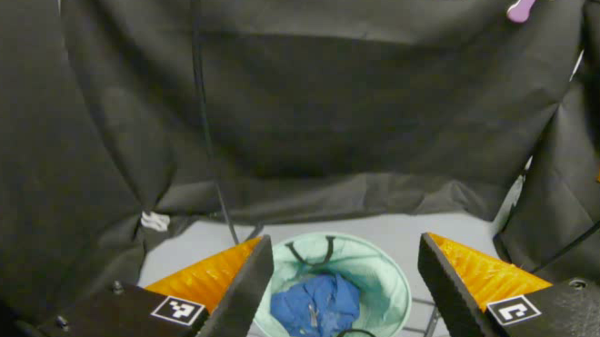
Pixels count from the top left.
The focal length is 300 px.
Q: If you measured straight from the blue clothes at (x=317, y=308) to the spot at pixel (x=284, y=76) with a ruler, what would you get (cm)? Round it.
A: 67 centimetres
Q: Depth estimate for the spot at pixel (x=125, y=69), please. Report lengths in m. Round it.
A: 0.67 metres
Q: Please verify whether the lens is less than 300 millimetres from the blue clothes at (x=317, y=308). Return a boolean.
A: false
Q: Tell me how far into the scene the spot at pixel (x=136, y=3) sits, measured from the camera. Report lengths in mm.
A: 527 millimetres
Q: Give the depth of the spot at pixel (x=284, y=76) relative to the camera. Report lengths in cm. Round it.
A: 73 centimetres
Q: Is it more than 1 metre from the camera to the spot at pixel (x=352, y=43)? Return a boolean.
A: false
